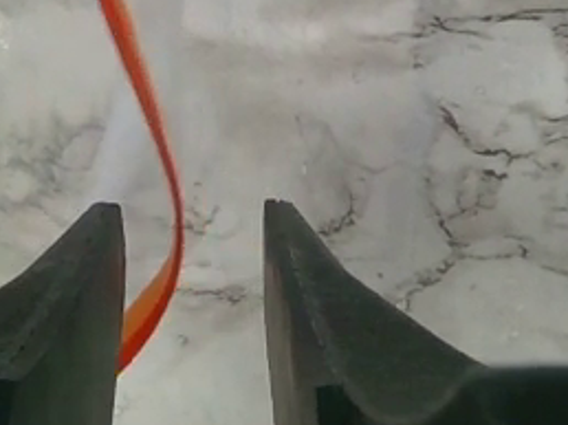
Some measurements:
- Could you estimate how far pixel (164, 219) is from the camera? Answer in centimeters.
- 32 centimeters, roughly.
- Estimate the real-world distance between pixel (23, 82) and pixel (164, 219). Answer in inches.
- 3 inches
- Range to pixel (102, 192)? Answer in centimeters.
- About 34 centimeters.
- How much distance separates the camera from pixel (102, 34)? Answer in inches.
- About 13 inches.
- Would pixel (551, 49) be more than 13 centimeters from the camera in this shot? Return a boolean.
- true
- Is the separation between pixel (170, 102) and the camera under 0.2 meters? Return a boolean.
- false
